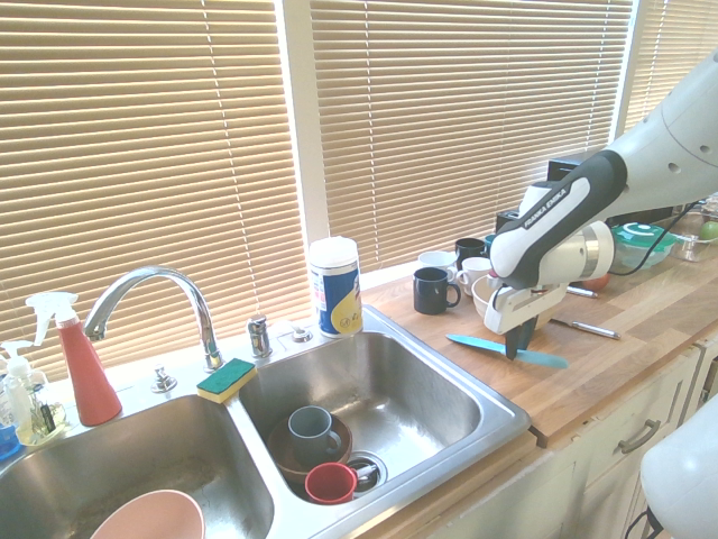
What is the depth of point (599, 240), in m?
0.63
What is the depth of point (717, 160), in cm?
41.4
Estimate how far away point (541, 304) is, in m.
0.82
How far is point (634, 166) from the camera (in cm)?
46.5
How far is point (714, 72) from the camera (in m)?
0.39
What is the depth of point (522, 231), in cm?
60.2
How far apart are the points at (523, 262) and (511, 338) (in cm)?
28.4
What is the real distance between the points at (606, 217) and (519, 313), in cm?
30.8
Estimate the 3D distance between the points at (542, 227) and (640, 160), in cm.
13.5
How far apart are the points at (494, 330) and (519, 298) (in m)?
0.07
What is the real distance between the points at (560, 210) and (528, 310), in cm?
30.4
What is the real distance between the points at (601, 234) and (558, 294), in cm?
23.3
